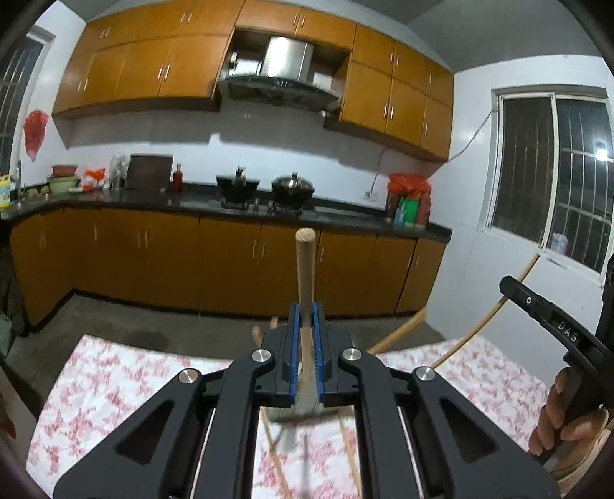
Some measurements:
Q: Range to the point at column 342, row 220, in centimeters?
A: Looks like 162.6 centimeters.
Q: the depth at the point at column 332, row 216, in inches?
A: I'd estimate 66.8 inches.
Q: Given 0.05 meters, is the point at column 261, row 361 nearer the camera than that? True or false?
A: false
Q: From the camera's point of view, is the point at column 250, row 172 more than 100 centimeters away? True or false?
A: true
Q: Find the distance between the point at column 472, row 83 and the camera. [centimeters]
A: Looks like 133.5 centimeters.
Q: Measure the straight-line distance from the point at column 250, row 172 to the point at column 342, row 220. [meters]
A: Straight line: 0.830 meters.
